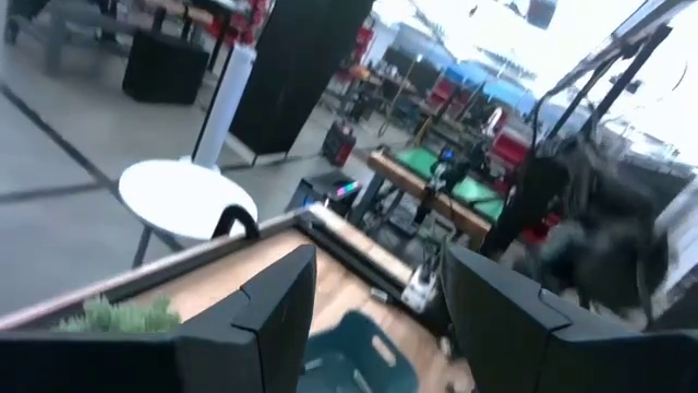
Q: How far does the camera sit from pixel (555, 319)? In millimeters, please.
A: Approximately 62 mm.
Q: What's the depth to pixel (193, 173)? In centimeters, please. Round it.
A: Approximately 122 cm.
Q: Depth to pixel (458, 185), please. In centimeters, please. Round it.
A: Approximately 201 cm.
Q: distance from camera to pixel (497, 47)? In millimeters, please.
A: Approximately 4543 mm.
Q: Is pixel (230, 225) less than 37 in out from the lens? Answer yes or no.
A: Yes.
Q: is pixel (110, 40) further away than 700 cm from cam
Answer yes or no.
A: No.
